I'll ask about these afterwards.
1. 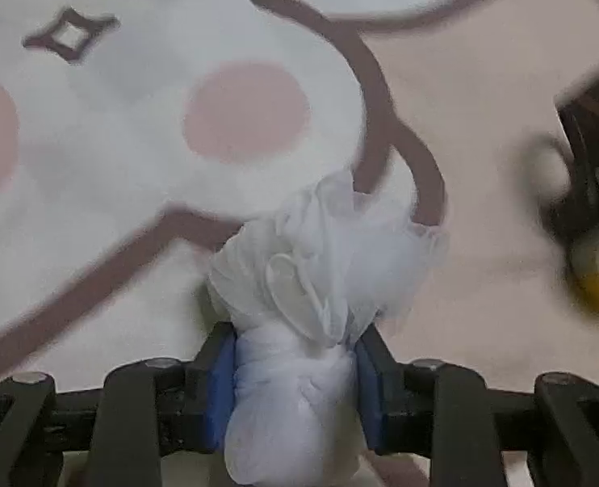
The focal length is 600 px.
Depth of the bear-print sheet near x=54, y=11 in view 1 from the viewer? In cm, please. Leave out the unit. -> 21.1
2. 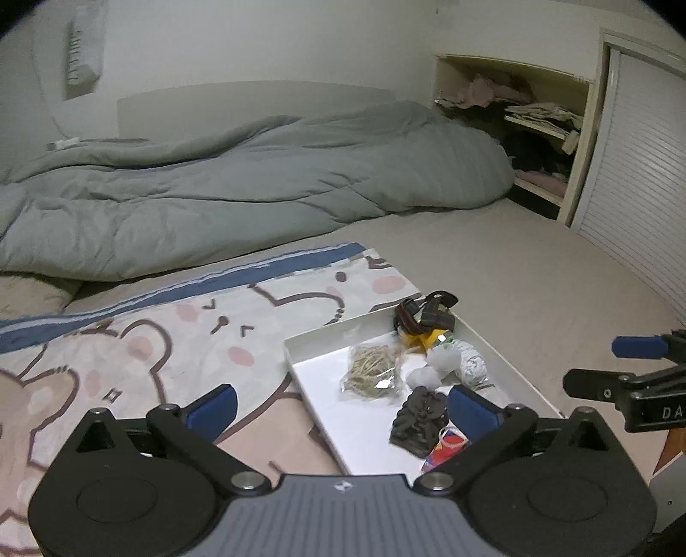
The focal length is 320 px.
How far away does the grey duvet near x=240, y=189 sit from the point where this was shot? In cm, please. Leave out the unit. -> 70.3
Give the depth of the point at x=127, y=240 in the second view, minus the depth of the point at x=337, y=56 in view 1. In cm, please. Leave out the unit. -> 34.4
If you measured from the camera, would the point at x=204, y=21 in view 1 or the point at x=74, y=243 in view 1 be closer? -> point at x=74, y=243 in view 1
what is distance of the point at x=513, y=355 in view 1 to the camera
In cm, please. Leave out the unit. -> 19.4
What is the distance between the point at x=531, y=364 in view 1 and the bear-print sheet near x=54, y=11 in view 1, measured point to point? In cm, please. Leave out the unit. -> 22.0
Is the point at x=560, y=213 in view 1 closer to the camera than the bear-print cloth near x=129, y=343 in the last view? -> yes
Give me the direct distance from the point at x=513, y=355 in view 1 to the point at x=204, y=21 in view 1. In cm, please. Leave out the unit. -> 16.7
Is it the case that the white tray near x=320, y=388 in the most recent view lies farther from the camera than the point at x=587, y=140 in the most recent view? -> no
